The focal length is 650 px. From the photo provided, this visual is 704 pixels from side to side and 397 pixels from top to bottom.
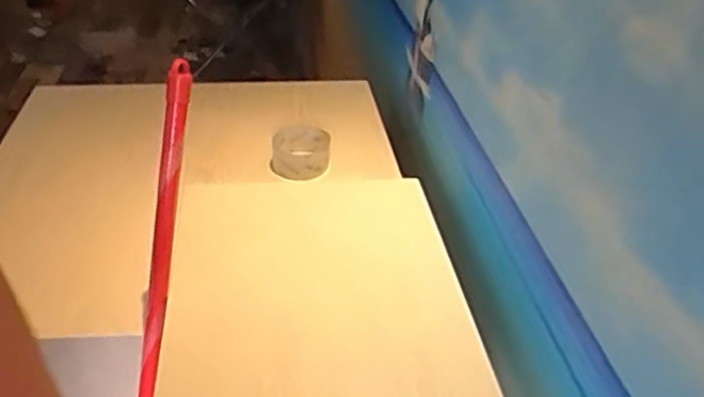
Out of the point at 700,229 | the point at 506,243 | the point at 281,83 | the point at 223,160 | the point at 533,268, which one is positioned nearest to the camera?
the point at 700,229

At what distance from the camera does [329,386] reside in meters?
0.670

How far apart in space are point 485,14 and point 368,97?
0.405m

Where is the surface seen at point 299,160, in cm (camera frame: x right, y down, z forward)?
(-7.8, -5.6, 93.8)

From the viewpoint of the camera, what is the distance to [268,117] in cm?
110.4

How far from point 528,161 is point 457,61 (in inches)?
10.55

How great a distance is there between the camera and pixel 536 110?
641mm

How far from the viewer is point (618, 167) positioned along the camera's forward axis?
0.505 m

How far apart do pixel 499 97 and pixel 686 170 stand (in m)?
0.336

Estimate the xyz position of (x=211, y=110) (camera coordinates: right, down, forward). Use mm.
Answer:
(-253, -159, 1149)

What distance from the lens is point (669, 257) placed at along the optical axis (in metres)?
0.438

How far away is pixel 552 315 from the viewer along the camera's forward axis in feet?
2.000

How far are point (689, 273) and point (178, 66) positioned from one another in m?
0.446

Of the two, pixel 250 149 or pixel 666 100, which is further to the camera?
pixel 250 149

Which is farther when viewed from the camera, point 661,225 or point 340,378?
point 340,378

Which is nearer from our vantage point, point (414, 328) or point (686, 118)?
point (686, 118)

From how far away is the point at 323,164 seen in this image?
95.3cm

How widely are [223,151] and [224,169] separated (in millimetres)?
58

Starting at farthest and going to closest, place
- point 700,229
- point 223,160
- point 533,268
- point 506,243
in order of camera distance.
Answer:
point 223,160
point 506,243
point 533,268
point 700,229

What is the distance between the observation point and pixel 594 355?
53.7 cm

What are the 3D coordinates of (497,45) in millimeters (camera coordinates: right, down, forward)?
(162, -173, 740)

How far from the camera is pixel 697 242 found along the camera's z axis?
41.3 cm

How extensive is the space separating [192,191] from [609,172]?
50.9cm
